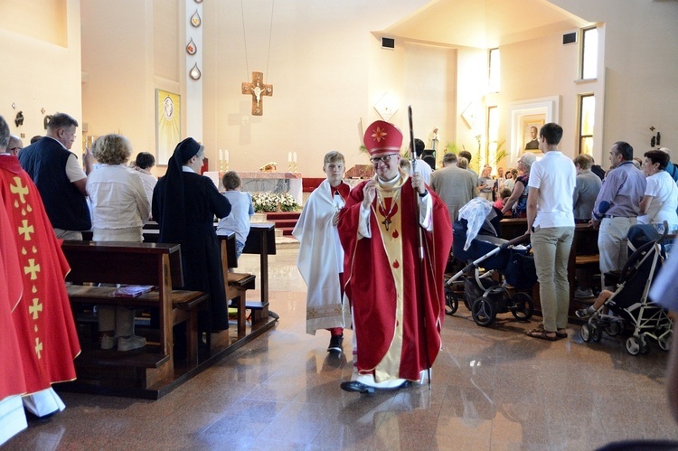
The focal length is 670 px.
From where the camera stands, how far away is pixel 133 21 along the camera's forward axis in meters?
15.6

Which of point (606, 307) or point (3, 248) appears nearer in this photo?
point (3, 248)

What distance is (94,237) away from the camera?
4898 millimetres

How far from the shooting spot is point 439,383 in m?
4.59

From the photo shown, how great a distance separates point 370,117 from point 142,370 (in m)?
13.5

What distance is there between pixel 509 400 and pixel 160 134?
44.7ft

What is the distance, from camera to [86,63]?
16172mm

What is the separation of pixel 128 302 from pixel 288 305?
117 inches

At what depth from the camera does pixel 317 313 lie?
5.32 meters

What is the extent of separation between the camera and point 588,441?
356 cm

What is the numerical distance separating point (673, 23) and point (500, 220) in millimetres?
10107

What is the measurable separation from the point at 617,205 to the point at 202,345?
3.93m

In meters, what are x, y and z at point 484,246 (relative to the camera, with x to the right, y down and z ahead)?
(1.38, 0.20, 6.36)

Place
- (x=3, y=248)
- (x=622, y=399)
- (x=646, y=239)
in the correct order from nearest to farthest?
(x=3, y=248) < (x=622, y=399) < (x=646, y=239)

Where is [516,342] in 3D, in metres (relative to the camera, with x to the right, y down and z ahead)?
(1.52, 1.00, 5.76)

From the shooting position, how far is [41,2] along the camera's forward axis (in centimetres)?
1242

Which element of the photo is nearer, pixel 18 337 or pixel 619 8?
pixel 18 337

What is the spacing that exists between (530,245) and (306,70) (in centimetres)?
1179

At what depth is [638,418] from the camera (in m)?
3.90

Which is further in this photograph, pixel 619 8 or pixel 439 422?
pixel 619 8

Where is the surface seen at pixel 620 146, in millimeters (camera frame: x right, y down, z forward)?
(2621, -732, 6266)

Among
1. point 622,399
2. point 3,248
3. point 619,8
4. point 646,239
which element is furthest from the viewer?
point 619,8

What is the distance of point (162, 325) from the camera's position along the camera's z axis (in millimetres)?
4438
